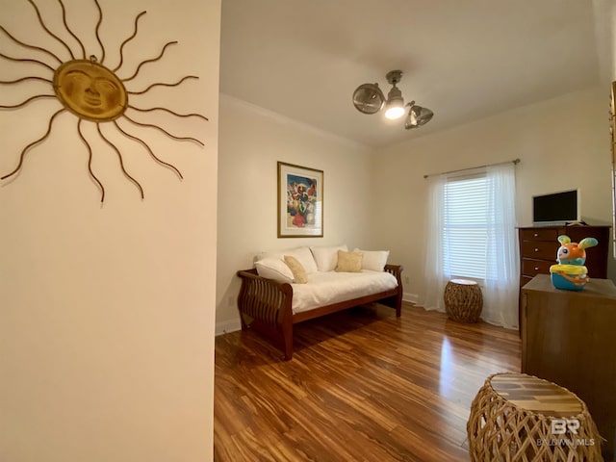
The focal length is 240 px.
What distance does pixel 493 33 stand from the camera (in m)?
1.74

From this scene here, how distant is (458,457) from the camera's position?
1188 mm

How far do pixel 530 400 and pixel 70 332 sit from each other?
1.74 m

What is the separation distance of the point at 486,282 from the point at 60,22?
4124 millimetres

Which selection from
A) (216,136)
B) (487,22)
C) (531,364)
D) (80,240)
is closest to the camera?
(80,240)

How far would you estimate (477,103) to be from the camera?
9.00ft

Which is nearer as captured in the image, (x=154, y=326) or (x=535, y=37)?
(x=154, y=326)

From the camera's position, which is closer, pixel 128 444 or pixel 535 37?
pixel 128 444

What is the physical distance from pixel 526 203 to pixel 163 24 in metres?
3.74

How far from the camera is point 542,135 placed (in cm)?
273

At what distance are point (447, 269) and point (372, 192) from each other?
1.80 metres

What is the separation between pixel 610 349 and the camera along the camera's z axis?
1.12m

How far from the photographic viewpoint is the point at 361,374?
1.89 m

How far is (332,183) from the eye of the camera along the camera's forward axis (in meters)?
3.79

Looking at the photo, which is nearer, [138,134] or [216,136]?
[138,134]

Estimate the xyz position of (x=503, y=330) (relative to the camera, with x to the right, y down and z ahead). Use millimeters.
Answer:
(2276, 1158, 2760)

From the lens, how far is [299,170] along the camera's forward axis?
3.36 m

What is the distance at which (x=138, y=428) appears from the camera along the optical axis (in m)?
0.89

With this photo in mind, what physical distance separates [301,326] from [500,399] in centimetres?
218

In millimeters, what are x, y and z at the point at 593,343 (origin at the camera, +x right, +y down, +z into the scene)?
(1378, 541, 1146)

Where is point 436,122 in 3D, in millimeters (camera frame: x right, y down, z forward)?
(1755, -1479, 3244)

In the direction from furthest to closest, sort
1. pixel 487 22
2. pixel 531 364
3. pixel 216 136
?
pixel 487 22 → pixel 531 364 → pixel 216 136

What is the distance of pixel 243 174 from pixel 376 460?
270 cm
